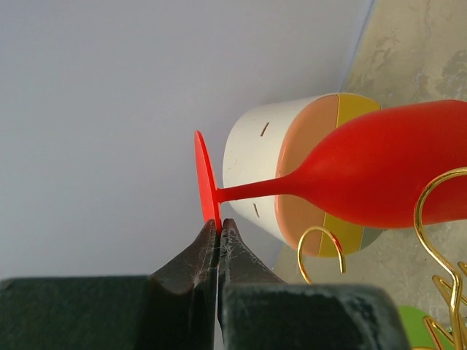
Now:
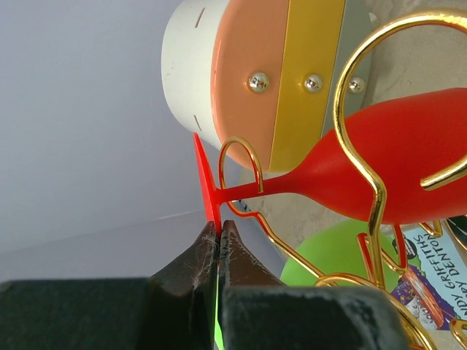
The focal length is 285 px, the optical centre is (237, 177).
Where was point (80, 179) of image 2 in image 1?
[133, 255]
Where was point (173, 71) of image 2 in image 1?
[235, 167]
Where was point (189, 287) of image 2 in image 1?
on the gripper
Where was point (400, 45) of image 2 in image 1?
hidden
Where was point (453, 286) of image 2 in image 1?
out of view
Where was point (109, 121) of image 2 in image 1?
[168, 204]
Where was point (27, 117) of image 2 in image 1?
[105, 198]
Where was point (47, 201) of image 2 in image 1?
[100, 275]
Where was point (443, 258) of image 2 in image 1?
out of view
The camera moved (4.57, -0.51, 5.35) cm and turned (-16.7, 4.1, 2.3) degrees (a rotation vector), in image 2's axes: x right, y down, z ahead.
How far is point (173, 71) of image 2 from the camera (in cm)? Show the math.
Match in image 1: (235, 167)
Lens distortion: small
Without the rotation = (235, 167) rotated by (16.7, -4.1, -2.3) degrees = (212, 81)
Disparity in x = 212 - 173 = 39 px
Pixels from centre = 212 - 237 = -25 px
Depth = (focal length × move right - pixels from centre × move ahead) / disparity = (285 × 4.57 - (-25) × 5.35) / 39 = (1302.45 - (-133.75)) / 39 = 1436.2 / 39 = 36.8 cm
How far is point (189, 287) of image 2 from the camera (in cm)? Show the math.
Match in image 1: it moves with the camera, so can't triangulate
Depth by eye ≈ 6.3 cm
